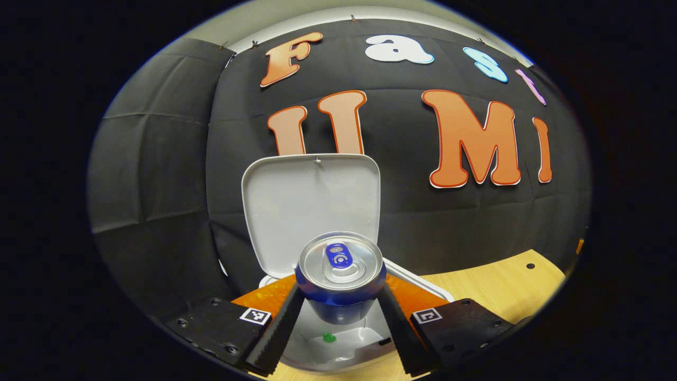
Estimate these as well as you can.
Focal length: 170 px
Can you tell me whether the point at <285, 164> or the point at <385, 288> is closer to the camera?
point at <385, 288>
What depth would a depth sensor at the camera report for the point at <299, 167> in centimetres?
21.6
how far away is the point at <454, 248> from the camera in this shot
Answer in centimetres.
46.2
